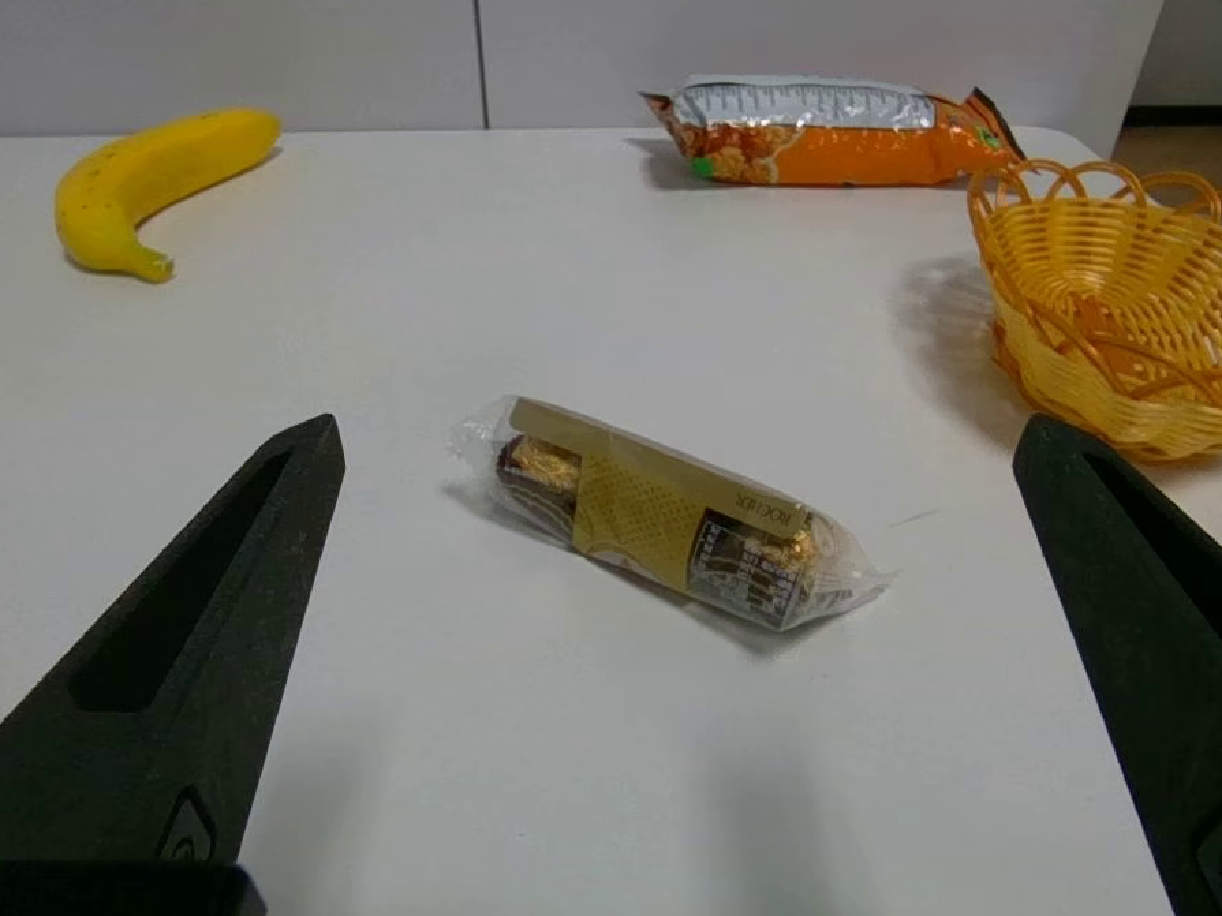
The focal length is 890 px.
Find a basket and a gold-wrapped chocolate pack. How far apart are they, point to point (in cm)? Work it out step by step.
Basket: pixel (1153, 305), depth ≈ 36.4 cm
Gold-wrapped chocolate pack: pixel (662, 513), depth ≈ 24.8 cm
Gap in the image plane ≈ 22.7 cm
Depth gap = 36.4 - 24.8 = 11.6 cm
Straight-line distance = √(gap in the image plane² + depth gap²) = √(22.7² + 11.6²) = 25.5 cm
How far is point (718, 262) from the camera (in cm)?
44.4
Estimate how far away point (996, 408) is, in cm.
34.1
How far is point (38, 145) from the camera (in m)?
0.580
